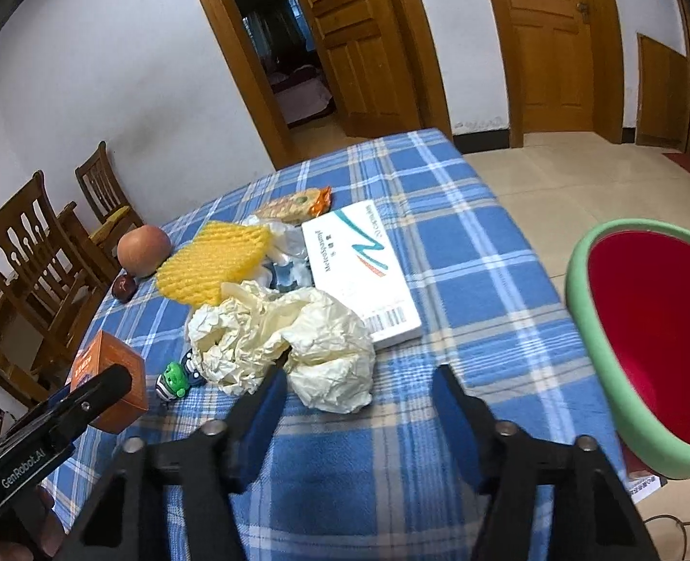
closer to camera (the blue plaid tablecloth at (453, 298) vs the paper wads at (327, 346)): paper wads
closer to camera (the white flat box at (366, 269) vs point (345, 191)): white flat box at (366, 269)
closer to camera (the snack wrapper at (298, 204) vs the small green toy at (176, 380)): small green toy
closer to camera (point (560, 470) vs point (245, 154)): point (560, 470)
